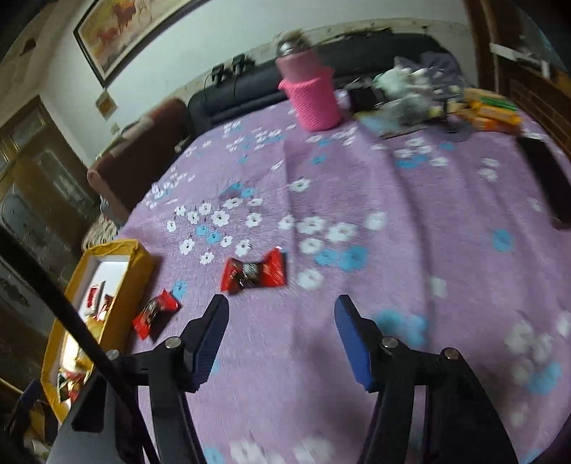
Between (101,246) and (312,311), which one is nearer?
(312,311)

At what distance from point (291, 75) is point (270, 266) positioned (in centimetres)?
28.5

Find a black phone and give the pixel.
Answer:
(549, 181)

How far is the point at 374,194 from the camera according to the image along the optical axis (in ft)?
0.688

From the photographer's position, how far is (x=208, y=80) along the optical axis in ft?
4.248

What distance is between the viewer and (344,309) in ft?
0.331

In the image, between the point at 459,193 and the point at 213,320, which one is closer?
the point at 213,320

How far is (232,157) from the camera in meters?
0.407

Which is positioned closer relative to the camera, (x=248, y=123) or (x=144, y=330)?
(x=144, y=330)

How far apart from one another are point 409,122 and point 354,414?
0.356 metres

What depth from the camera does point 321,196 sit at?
0.778ft

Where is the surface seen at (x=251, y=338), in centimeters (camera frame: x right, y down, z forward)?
(-2.7, 8.5, 16.4)

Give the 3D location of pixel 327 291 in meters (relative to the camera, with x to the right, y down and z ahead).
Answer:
(0.033, 0.046, 0.169)

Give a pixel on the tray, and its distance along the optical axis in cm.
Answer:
(122, 298), 20.9 cm

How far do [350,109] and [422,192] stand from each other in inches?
9.95

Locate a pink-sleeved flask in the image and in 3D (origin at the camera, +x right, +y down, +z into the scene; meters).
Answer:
(313, 94), at (0.044, -0.212, 0.295)

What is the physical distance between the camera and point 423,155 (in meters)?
0.221

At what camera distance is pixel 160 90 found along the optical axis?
1.390 m

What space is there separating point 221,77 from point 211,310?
160.3cm

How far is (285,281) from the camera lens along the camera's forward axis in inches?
7.38
